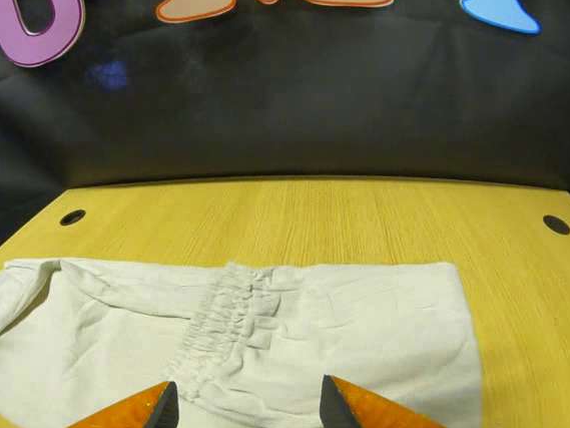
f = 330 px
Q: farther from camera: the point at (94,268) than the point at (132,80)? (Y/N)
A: N
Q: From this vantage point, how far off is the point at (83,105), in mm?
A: 467 millimeters
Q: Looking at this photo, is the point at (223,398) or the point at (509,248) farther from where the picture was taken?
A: The point at (509,248)
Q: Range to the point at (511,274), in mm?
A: 335 millimeters
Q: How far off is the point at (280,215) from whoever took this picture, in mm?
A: 490 millimeters
